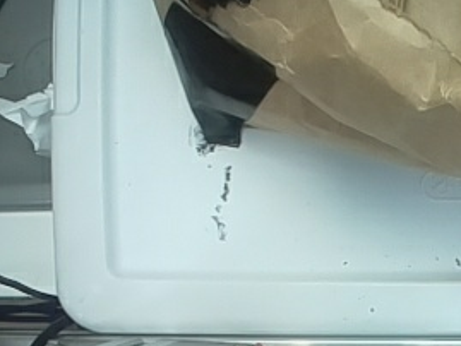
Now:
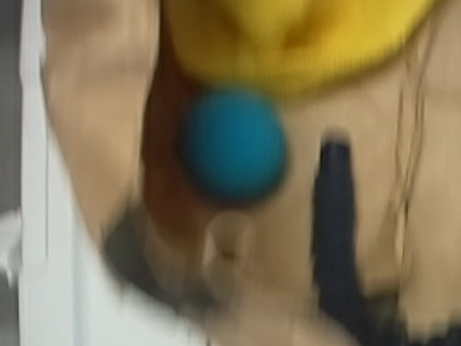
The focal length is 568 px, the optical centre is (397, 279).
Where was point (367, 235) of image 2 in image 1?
hidden
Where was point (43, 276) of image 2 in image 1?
[73, 127]
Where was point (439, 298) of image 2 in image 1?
hidden
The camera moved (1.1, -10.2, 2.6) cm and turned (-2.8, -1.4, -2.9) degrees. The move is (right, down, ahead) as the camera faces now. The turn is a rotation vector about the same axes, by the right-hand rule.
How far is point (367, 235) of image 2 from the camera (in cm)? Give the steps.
Match in image 1: hidden, so can't triangulate
Depth ≈ 25.1 cm
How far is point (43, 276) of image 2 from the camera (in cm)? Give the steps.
Match in image 1: (73, 127)
Lens distortion: too large to triangulate
Depth ≈ 26.6 cm
